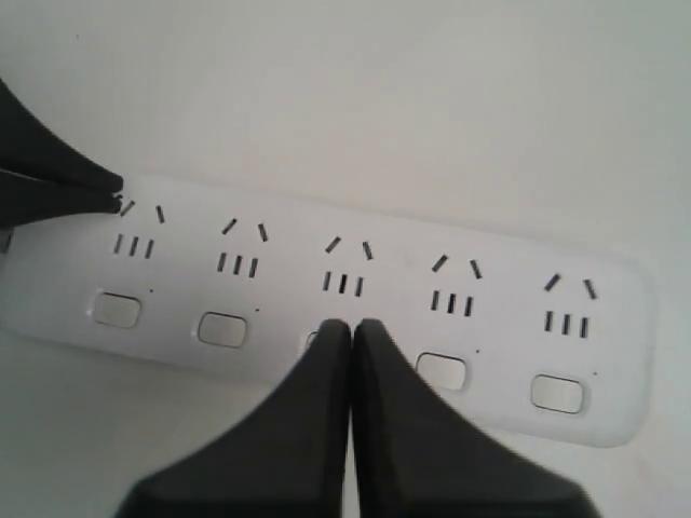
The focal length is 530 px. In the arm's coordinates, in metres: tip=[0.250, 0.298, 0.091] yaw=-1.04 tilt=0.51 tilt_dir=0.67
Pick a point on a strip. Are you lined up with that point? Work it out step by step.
Strip: pixel (293, 292)
Where the gripper would land: (360, 354)
Error right in the picture ≈ -0.026 m
Error up in the picture ≈ 0.025 m
Picture right, in the arm's axes = (cos(yaw), sin(yaw)) = (cos(-1.04), sin(-1.04)) = (0.506, -0.862)
Picture up, in the arm's axes = (-sin(yaw), cos(yaw)) = (0.862, 0.506)
Move = error right × picture right + error up × picture up = -0.026 × (0.506, -0.862) + 0.025 × (0.862, 0.506) = (0.008, 0.035) m
New position = tip + move = (0.250, 0.298) + (0.008, 0.035) = (0.258, 0.333) m
Distance to move = √(0.008² + 0.035²) = 0.036 m
Lined up (within 0.02 m)? 0.036 ≥ 0.02, so no
